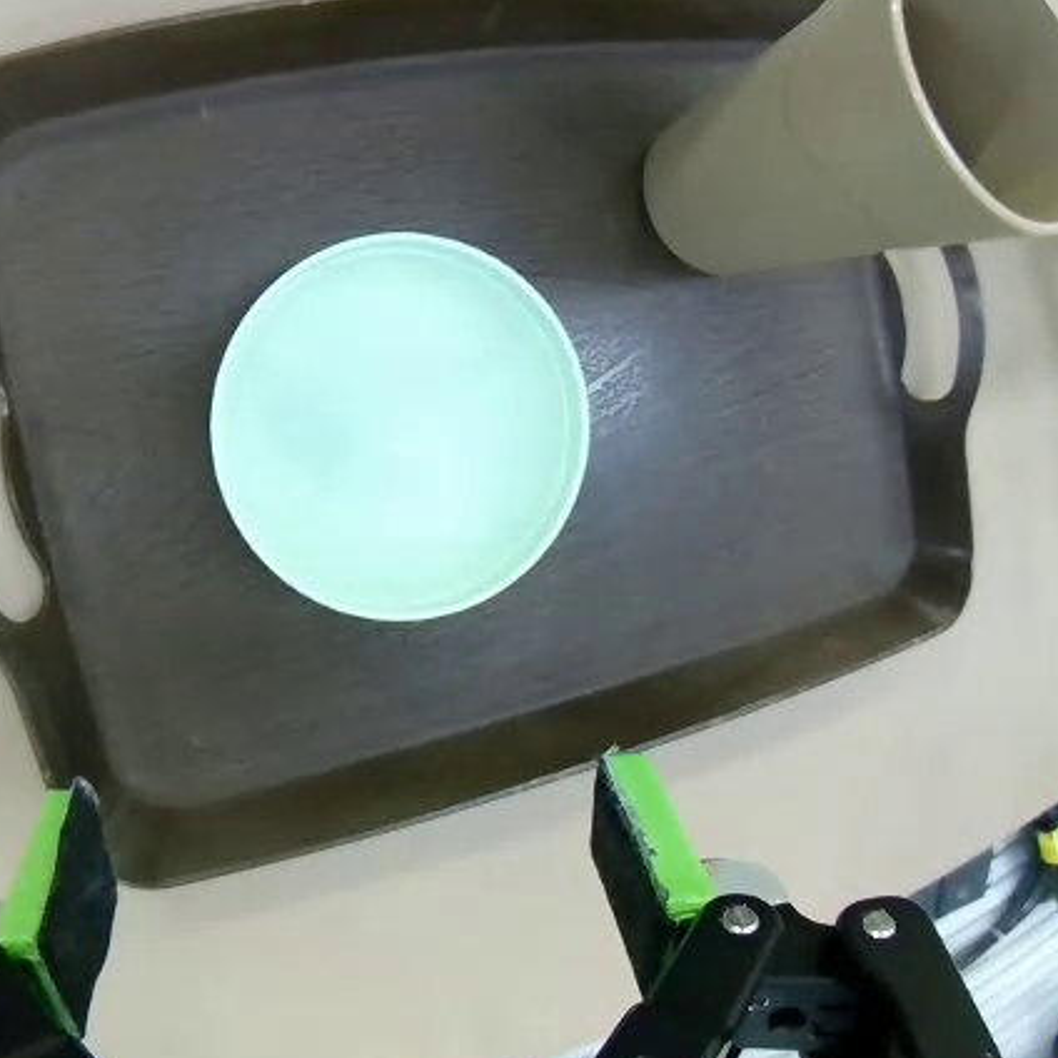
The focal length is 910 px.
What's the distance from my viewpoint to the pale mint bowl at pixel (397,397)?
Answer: It's 28.9 cm away.
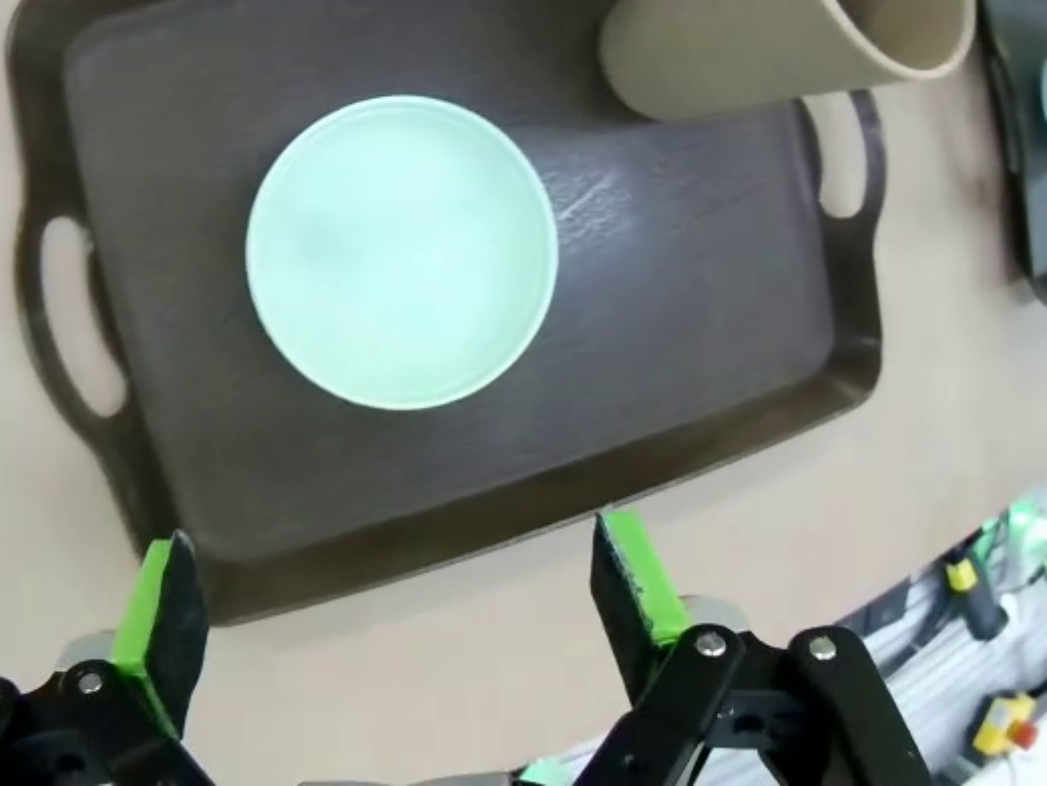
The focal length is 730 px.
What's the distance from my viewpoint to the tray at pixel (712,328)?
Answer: It's 35.6 cm away.
